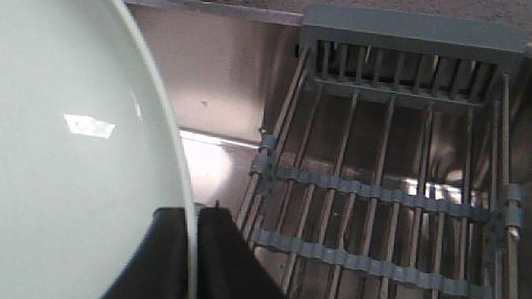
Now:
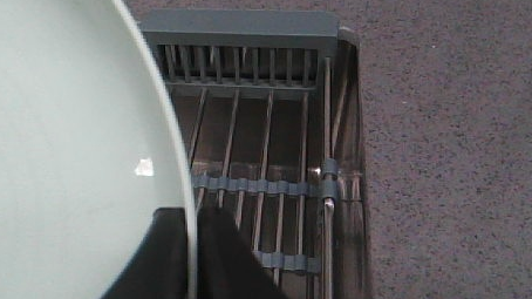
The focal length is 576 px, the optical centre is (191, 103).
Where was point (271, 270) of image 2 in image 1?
[427, 290]
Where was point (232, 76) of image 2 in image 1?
[390, 82]
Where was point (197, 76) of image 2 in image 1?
[351, 77]
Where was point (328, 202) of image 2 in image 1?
[512, 231]
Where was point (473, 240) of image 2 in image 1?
out of view
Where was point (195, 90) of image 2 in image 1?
[346, 91]
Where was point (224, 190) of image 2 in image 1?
[377, 199]
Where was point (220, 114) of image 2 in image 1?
[374, 119]
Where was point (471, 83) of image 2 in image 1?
out of view
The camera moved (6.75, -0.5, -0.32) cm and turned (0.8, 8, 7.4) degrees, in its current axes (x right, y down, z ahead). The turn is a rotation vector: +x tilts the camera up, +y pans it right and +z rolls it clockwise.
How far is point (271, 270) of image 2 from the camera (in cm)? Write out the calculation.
Same point in image 1: (427, 290)
Lens distortion: small
Without the rotation = (427, 290) rotated by (-0.8, -8, -7.4) degrees = (360, 264)
Disparity in x = 360 - 271 = 89 px
Pixels from centre = 360 - 191 = 169 px
Depth = (focal length * move right - pixels from centre * move ahead) / disparity = (576 * 6.75 - 169 * (-0.32)) / 89 = (3888 - (-54.08)) / 89 = 3942.08 / 89 = 44.3 cm
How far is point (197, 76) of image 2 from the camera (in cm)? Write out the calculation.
Same point in image 1: (351, 77)
Lens distortion: small
Without the rotation = (351, 77) rotated by (-0.8, -8, -7.4) degrees = (263, 71)
Disparity in x = 263 - 197 = 66 px
Pixels from centre = 263 - 191 = 72 px
Depth = (focal length * move right - pixels from centre * move ahead) / disparity = (576 * 6.75 - 72 * (-0.32)) / 66 = (3888 - (-23.04)) / 66 = 3911.04 / 66 = 59.3 cm
